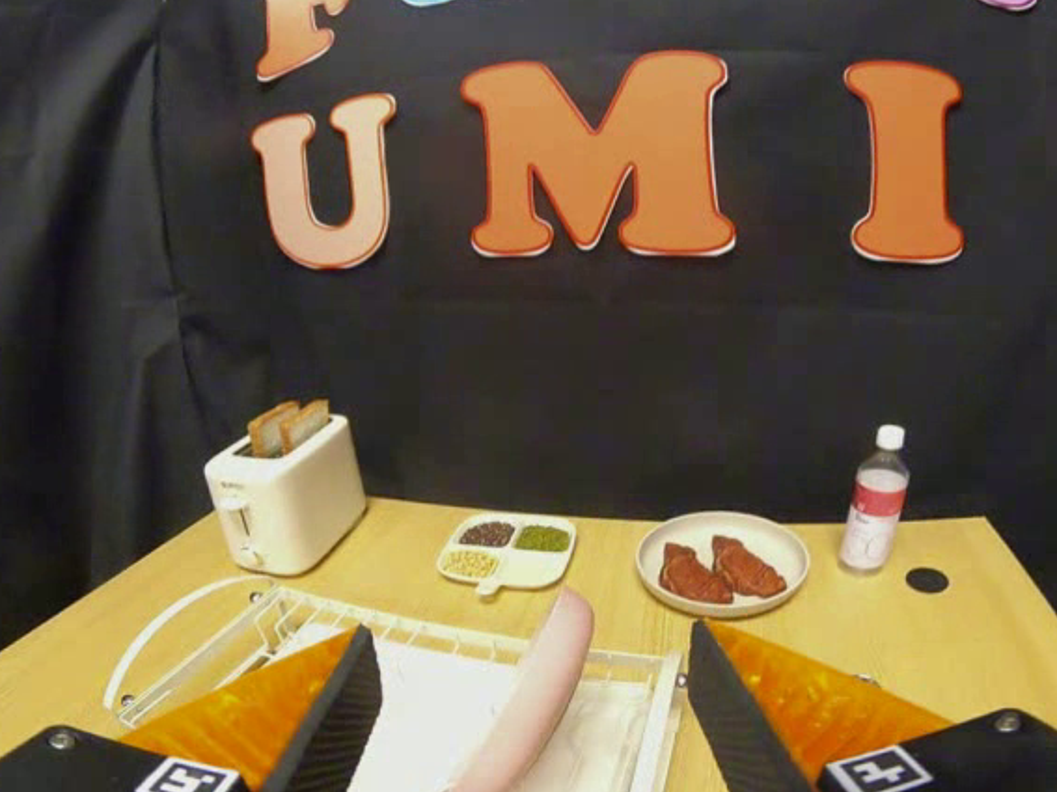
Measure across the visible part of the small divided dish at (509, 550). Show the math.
Real size ≈ 15.4 cm
Opposite edges: (439, 556), (573, 556)
Size in pixels = 573 − 439 = 134 px
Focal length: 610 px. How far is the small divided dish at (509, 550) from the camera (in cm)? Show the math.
Depth = focal length × real size / size in pixels = 610 × 15.4 / 134 = 70.1 cm
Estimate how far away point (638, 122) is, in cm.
66.5
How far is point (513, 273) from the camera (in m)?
0.783
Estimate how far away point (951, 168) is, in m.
0.558
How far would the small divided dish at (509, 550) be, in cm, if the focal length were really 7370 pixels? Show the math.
Depth = focal length × real size / size in pixels = 7370 × 15.4 / 134 = 847.0 cm
